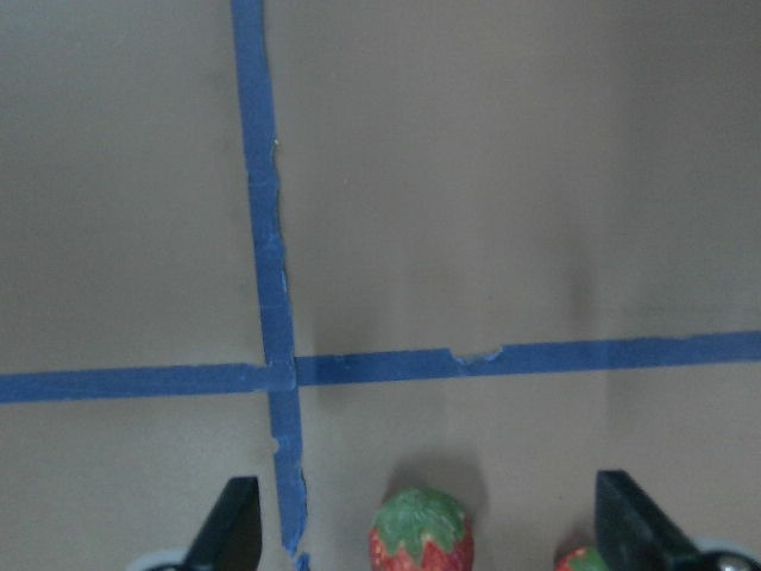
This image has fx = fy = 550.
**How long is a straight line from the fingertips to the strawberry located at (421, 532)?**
Approximately 0.6 in.

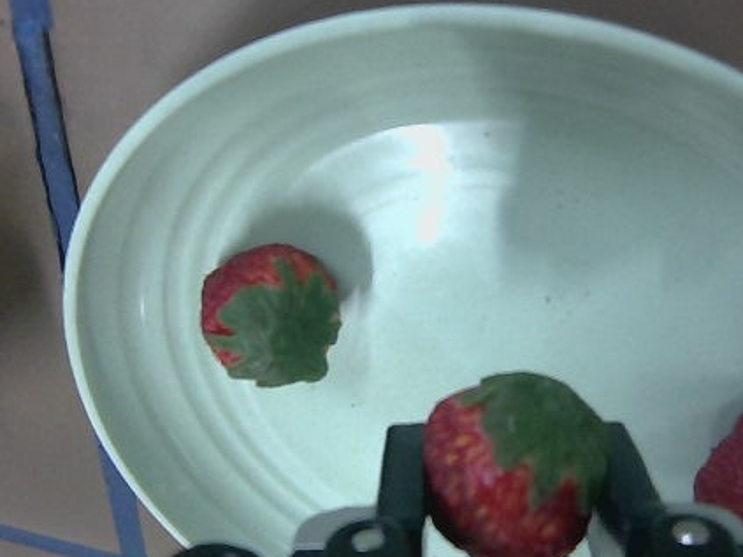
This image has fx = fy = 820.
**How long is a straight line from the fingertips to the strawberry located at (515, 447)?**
Approximately 1.3 in.

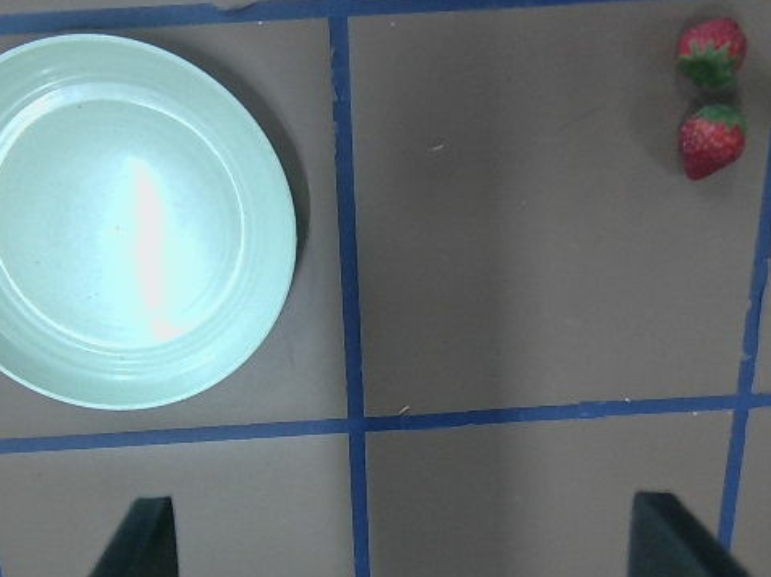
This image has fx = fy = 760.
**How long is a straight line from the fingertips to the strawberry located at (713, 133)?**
Approximately 12.5 in.

